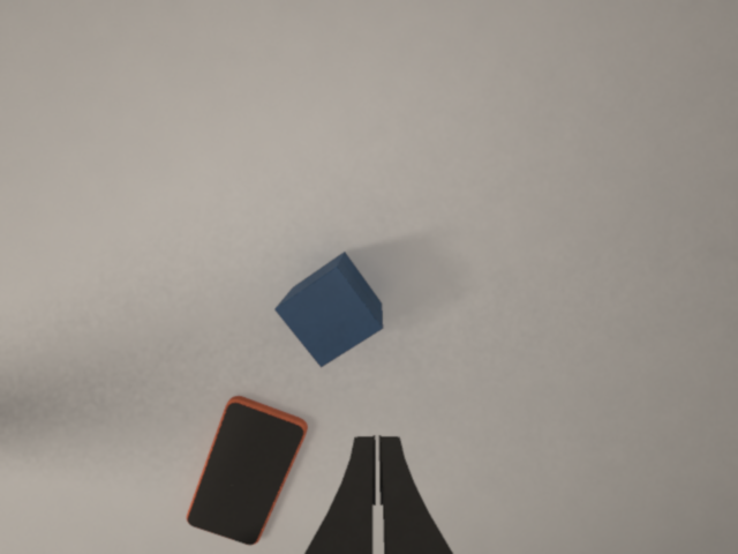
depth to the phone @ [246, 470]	30 centimeters
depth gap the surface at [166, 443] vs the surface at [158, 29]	8 centimeters
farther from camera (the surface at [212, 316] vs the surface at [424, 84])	The surface at [212, 316]
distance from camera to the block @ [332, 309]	21 centimeters
